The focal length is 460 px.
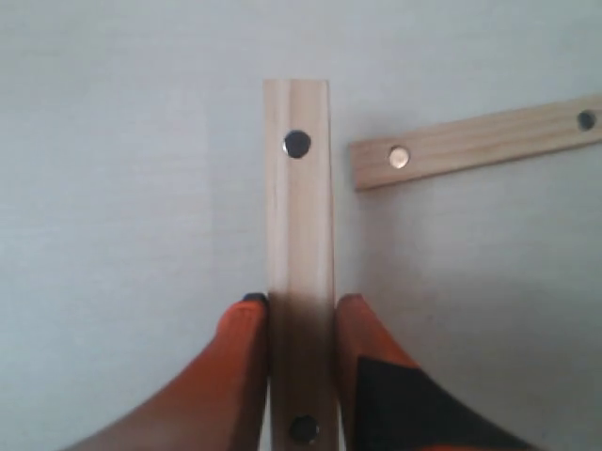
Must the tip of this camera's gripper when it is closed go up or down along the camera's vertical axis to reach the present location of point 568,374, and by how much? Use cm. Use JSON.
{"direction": "down", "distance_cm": 3.1}

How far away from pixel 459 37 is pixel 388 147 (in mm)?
53

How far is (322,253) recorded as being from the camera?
104 millimetres

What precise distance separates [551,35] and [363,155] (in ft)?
0.29

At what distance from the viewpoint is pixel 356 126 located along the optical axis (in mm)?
168

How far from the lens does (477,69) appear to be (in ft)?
0.57

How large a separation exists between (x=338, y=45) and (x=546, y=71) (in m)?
0.08

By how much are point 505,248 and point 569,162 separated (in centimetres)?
4.2

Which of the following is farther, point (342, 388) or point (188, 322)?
point (188, 322)

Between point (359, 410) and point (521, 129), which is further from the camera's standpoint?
point (521, 129)

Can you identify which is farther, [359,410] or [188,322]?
[188,322]

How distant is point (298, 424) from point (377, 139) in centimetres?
9.7

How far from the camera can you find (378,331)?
93 mm

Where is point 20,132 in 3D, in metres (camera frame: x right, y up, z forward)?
(-0.092, 0.024, 0.154)

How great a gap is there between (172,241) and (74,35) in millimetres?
77

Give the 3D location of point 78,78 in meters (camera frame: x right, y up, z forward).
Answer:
(-0.074, 0.043, 0.158)

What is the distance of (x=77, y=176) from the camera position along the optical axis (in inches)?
6.12

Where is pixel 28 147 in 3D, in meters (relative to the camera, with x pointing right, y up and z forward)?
(-0.089, 0.019, 0.154)

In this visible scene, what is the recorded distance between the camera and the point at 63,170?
6.10 inches

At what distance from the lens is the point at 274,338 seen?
9.2cm

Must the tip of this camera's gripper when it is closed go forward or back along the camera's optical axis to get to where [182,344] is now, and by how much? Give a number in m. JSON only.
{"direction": "forward", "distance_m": 0.036}

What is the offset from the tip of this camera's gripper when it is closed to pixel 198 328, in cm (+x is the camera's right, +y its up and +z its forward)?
(-3.5, -1.0, 3.7)

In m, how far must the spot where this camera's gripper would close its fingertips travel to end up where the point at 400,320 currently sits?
0.06

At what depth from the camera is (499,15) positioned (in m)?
0.18

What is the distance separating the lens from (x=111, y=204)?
0.512 feet
